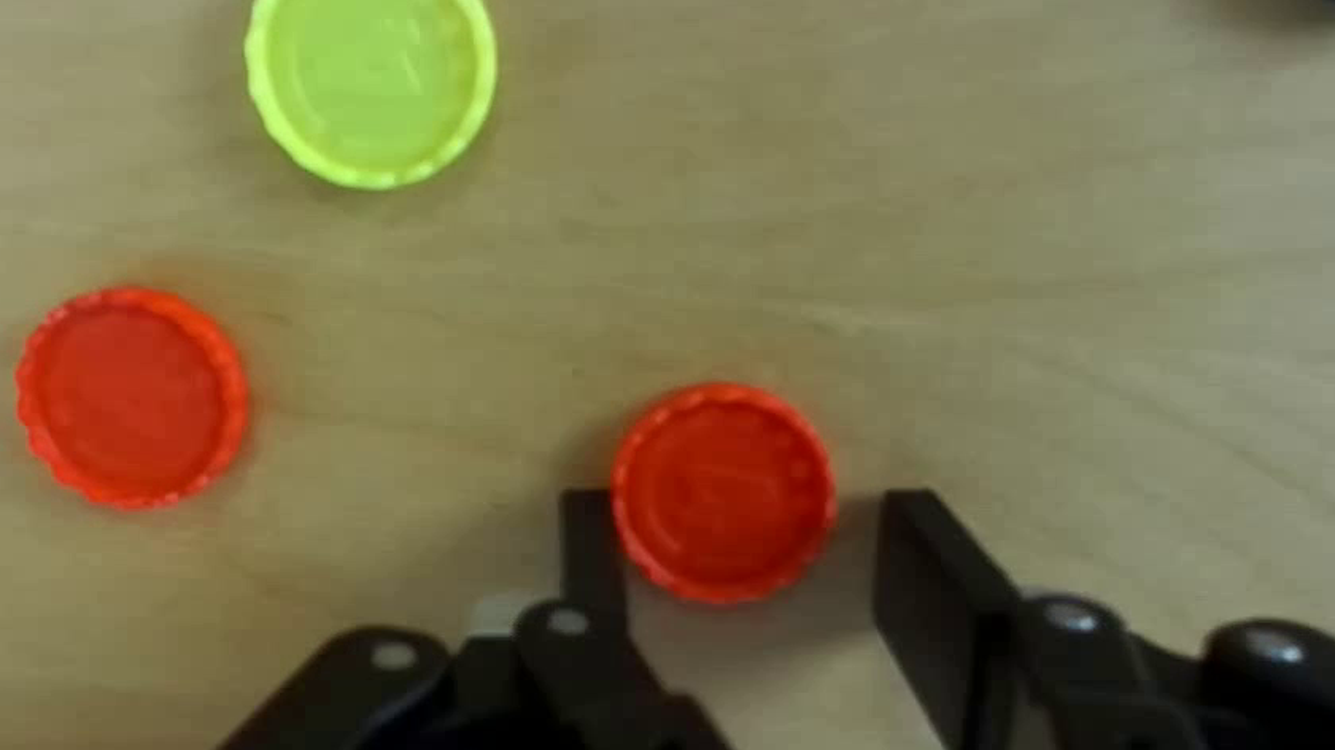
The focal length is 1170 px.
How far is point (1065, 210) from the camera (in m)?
0.16
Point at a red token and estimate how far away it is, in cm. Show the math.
Location: (725, 493)
Edges: (611, 494), (836, 494)
Size in the image = 836 - 611 = 225 px
Physical size: about 3.2 cm
Distance from the camera = focal length * physical size / size in the image = 1170 * 3.2 / 225 = 16.6 cm
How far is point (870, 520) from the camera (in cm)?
17.1
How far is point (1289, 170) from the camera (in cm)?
15.6
